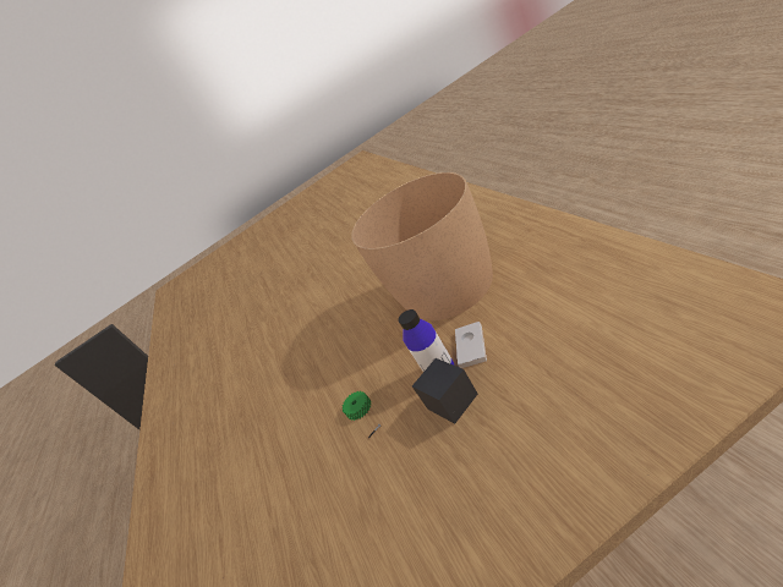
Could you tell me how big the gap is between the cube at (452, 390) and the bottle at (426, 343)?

about 10 mm

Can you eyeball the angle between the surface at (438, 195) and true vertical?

about 2 degrees

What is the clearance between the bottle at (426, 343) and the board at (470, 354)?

about 9 mm

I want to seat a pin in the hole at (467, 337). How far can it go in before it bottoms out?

about 8 mm

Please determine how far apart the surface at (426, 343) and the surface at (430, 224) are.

about 333 mm

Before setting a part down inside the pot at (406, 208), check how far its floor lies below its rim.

about 182 mm

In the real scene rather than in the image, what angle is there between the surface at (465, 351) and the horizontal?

about 0 degrees

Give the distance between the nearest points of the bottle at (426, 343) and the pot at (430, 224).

about 78 mm

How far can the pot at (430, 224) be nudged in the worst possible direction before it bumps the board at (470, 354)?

about 43 mm

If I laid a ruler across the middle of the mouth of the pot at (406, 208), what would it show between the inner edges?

about 216 mm

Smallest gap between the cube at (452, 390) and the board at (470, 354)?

about 27 mm

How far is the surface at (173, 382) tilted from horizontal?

about 0 degrees

